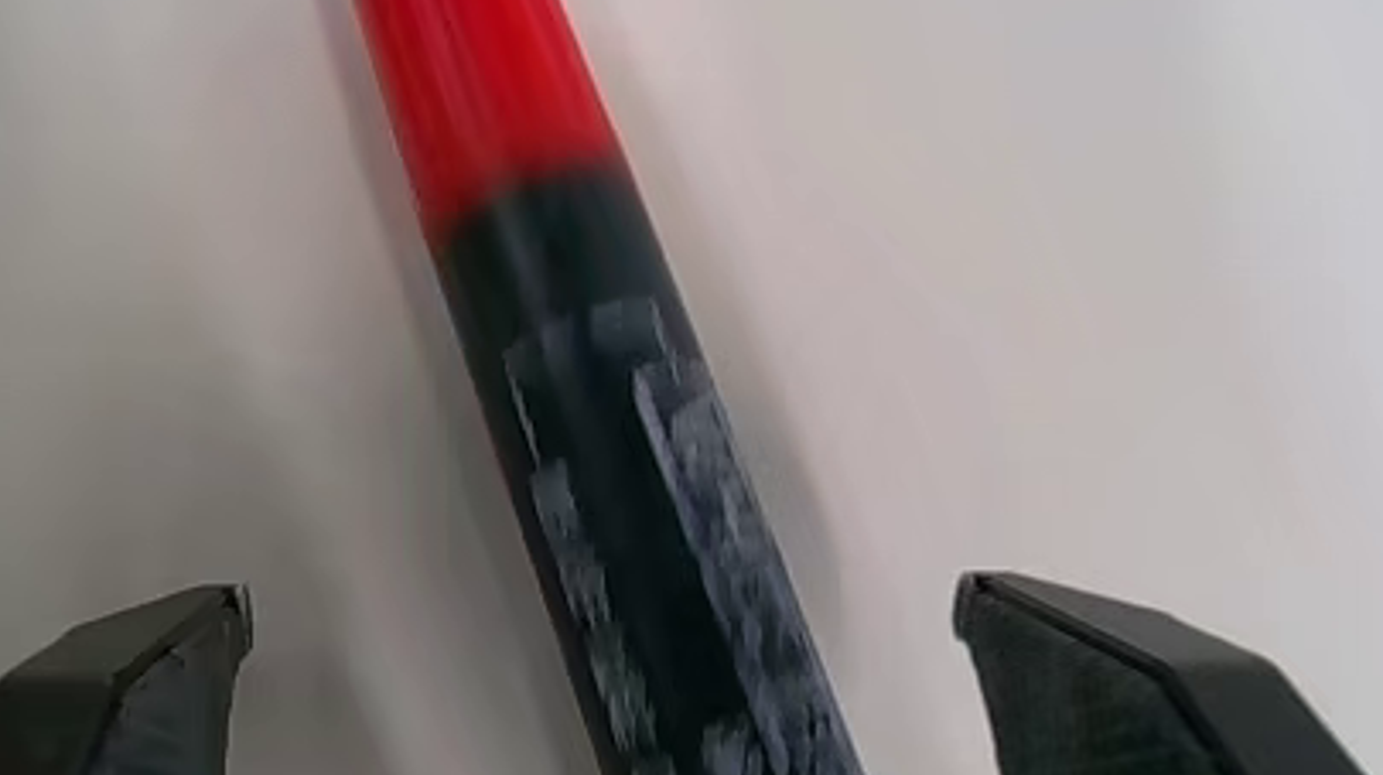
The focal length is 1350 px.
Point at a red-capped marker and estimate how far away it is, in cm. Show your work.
Position in the image: (653, 551)
Edges: (568, 661), (786, 579)
Apparent size = √((786 − 568)² + (661 − 579)²) = 233 px
True size ≈ 1.7 cm
Distance = focal length × true size / apparent size = 1350 × 1.7 / 233 = 9.8 cm
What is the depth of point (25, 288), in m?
0.107
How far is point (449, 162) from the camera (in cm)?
10.8
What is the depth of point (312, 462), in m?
0.109
